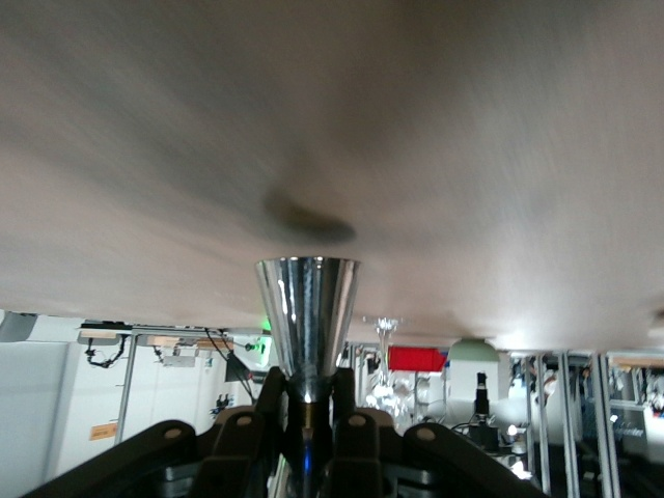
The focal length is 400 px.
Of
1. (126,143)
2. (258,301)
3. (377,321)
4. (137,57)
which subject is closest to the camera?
(137,57)

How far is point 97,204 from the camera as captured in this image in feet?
0.422

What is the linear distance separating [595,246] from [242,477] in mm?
141

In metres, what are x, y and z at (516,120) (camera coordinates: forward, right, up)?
(0.072, 0.033, 0.024)

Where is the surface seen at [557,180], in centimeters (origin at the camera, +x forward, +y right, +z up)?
(9.5, 5.3, 1.7)

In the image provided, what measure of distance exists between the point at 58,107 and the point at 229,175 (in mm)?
38

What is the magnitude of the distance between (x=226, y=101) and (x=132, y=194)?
0.206 ft

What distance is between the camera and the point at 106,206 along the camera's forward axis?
0.428 feet

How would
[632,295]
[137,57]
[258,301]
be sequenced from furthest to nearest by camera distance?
1. [258,301]
2. [632,295]
3. [137,57]

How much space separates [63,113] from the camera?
7.6 cm

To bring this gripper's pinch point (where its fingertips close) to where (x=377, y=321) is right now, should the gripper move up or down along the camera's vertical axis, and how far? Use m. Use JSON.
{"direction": "down", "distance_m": 0.027}

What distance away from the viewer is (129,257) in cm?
21.0

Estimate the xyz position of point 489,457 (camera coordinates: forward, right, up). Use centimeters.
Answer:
(10.1, 3.9, -5.1)

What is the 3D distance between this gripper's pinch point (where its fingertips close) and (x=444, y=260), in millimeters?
86

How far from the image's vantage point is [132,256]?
207 mm

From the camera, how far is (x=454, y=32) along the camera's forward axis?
5.3 cm

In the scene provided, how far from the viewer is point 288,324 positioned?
0.430 feet

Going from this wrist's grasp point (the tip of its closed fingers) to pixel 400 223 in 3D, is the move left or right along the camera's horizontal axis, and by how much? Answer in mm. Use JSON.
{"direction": "right", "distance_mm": 32}

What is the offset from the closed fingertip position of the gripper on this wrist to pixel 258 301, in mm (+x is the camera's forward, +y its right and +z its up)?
(221, -63, 16)

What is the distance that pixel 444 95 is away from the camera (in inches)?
2.60

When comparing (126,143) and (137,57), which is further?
(126,143)

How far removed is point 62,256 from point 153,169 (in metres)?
0.156

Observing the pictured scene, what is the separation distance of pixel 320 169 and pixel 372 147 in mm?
16

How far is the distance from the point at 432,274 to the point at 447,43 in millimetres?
168

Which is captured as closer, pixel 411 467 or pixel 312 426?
pixel 411 467

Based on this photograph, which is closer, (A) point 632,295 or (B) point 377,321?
(A) point 632,295

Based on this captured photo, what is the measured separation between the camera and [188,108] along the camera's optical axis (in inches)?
2.88
